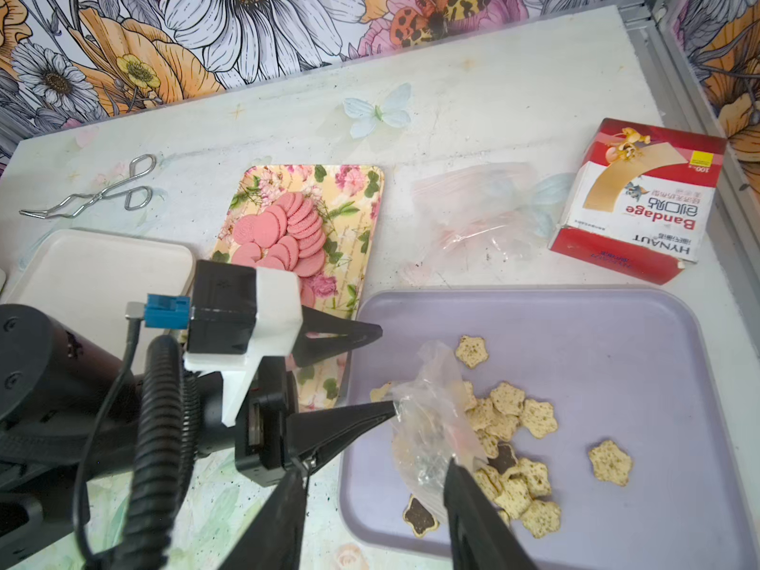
| the floral tray near (344, 188) from gripper fingertips | 0.376 m |
| left-right and up-down from the gripper's centerline to the red bandage box near (632, 222) | right by 0.231 m, then up by 0.016 m |
| the red bandage box near (632, 222) along-axis offset from the fingertips | 0.227 m |
| approach-axis distance from the jaw tips to the purple tray near (601, 351) | 0.181 m |
| the purple tray near (601, 351) lateral side vs the fingertips | right |
